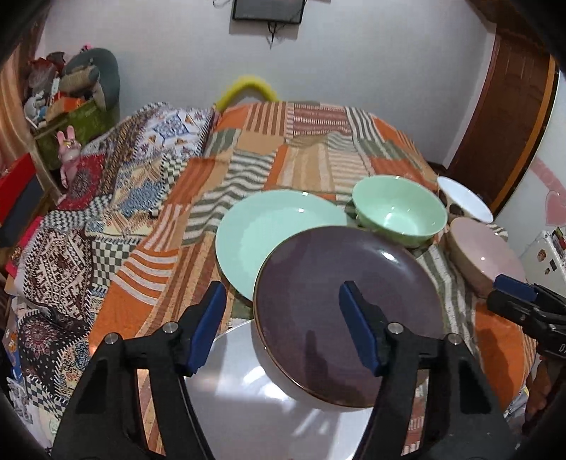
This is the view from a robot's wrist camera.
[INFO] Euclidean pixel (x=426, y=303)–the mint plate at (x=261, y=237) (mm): 210
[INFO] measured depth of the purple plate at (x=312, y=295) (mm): 192
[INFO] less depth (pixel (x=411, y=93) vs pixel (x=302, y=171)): pixel (x=302, y=171)
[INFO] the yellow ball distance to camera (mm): Not found
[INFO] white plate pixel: (x=268, y=400)
